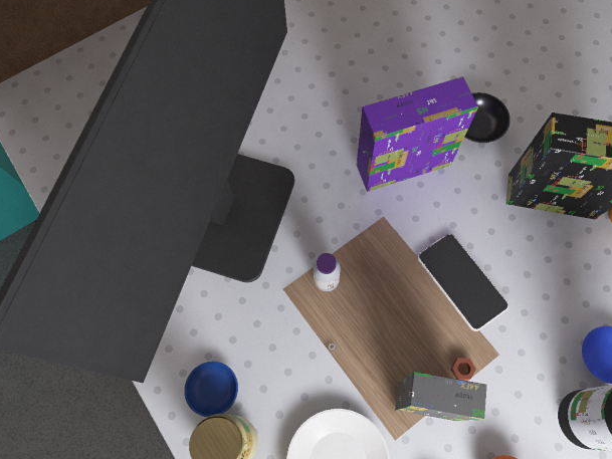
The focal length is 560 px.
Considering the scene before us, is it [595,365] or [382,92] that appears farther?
[382,92]

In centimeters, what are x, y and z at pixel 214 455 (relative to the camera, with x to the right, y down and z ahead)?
(-11.7, 29.0, 72.1)

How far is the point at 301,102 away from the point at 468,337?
1.707 feet

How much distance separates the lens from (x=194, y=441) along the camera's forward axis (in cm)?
72.7

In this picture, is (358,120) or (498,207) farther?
(358,120)

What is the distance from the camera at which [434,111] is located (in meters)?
0.817

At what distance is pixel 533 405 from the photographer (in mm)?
860

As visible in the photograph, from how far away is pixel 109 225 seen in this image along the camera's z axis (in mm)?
557

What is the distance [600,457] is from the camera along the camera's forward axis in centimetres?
83.1

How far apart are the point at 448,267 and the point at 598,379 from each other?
0.289m

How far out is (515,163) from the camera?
999 millimetres

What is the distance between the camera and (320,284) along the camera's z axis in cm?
90.0

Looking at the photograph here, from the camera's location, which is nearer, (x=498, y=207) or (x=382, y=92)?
(x=498, y=207)

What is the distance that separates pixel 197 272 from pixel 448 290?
0.422 meters

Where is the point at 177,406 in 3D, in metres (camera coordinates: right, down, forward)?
(-0.202, 0.277, 0.883)

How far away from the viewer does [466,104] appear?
81.9cm

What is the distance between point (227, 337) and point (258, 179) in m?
0.282
